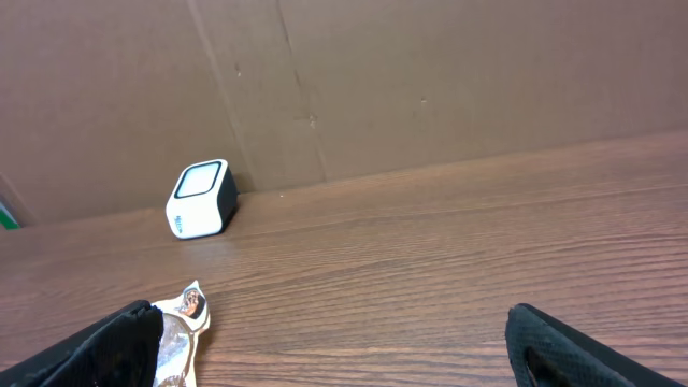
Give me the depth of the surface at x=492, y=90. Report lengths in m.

The depth is 0.543 m.

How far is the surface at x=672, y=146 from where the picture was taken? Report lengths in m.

It's about 0.483 m away.

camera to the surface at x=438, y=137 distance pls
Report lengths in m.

I'd estimate 0.589 m.

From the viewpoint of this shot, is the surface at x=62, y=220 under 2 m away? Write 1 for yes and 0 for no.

1

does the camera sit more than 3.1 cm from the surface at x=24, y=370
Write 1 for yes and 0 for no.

1

